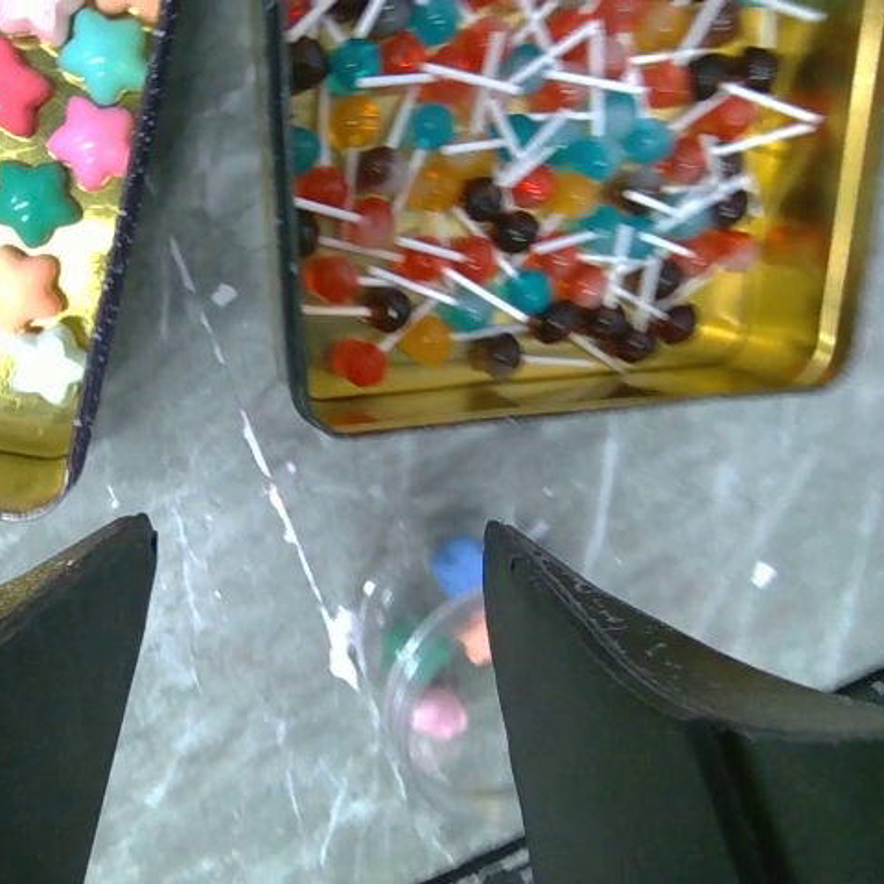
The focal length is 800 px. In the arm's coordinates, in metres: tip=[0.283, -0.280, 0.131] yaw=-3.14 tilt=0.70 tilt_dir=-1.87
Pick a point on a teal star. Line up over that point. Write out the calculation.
Teal star: pixel (104, 59)
Spot straight below the gripper: (243, 420)
Gap right in the picture ≈ -0.038 m
Gap up in the picture ≈ 0.102 m
Picture right, in the arm's axes = (cos(yaw), sin(yaw)) = (cos(-3.14), sin(-3.14)) = (-1.000, -0.002)
Picture up, in the arm's axes = (-sin(yaw), cos(yaw)) = (0.002, -1.000)
Move = gap right × picture right + gap up × picture up = -0.038 × (-1.000, -0.002) + 0.102 × (0.002, -1.000) = (0.038, -0.102) m
Target = tip + move = (0.283, -0.280) + (0.038, -0.102) = (0.321, -0.382) m
Distance to move = √(0.038² + (-0.102)²) = 0.109 m
Lined up before the move (within 0.02 m)? 0.109 ≥ 0.02, so no
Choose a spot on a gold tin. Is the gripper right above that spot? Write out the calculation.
Gold tin: pixel (770, 345)
Spot straight below the gripper: (243, 420)
Gap right in the picture ≈ 0.173 m
Gap up in the picture ≈ 0.026 m
Picture right, in the arm's axes = (cos(yaw), sin(yaw)) = (cos(-3.14), sin(-3.14)) = (-1.000, -0.002)
Picture up, in the arm's axes = (-sin(yaw), cos(yaw)) = (0.002, -1.000)
Move = gap right × picture right + gap up × picture up = 0.173 × (-1.000, -0.002) + 0.026 × (0.002, -1.000) = (-0.173, -0.026) m
Target = tip + move = (0.283, -0.280) + (-0.173, -0.026) = (0.110, -0.306) m
Distance to move = √((-0.173)² + (-0.026)²) = 0.175 m
Lined up (within 0.02 m)? 0.175 ≥ 0.02, so no
